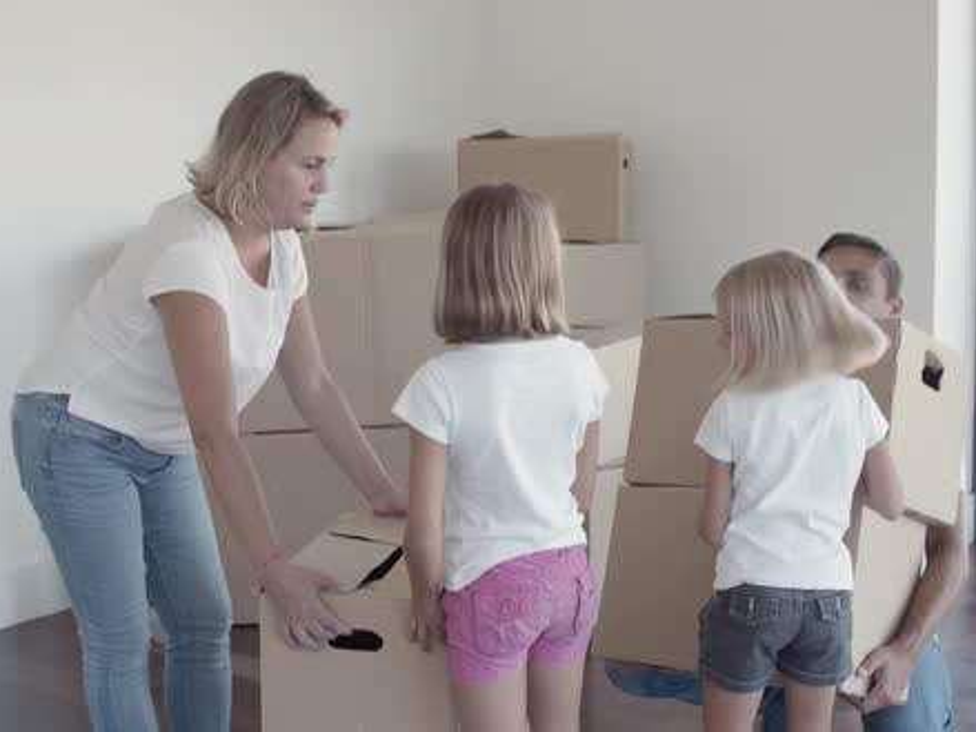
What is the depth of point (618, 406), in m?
2.859
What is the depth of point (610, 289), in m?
3.957
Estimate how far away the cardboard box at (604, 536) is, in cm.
292.0
